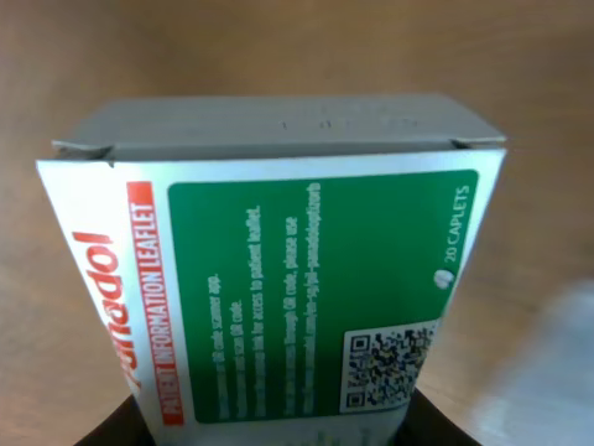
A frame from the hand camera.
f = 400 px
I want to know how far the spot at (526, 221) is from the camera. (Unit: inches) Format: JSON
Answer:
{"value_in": 7.4}
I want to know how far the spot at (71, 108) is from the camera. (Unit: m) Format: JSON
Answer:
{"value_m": 0.134}
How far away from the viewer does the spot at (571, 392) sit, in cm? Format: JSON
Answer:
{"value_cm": 23.8}
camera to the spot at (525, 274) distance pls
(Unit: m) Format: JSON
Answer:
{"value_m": 0.199}
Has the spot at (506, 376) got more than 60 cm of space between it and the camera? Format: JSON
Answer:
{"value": false}
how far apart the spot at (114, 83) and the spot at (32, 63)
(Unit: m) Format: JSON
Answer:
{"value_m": 0.026}
